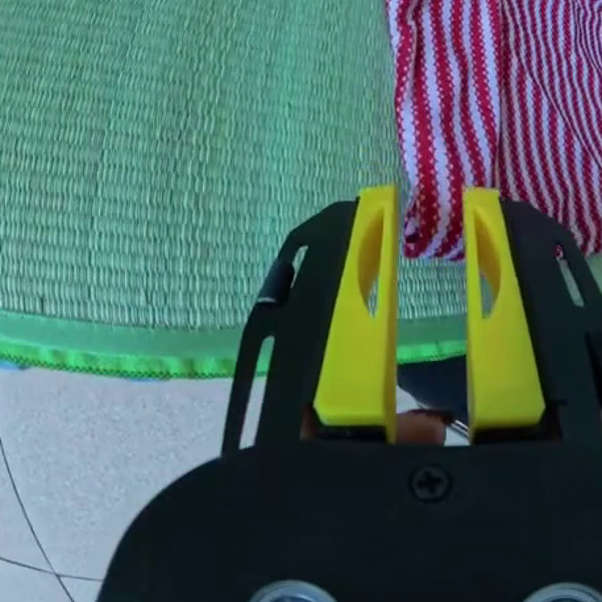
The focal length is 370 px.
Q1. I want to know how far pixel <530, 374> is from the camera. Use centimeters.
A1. roughly 6.4 centimeters

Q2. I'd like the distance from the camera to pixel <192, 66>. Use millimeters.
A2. roughly 193 millimeters

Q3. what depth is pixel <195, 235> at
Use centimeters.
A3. roughly 20.8 centimeters

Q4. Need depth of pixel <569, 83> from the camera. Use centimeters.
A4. roughly 25.8 centimeters

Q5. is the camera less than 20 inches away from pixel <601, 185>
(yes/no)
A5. yes

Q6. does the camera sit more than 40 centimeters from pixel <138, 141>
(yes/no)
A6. no

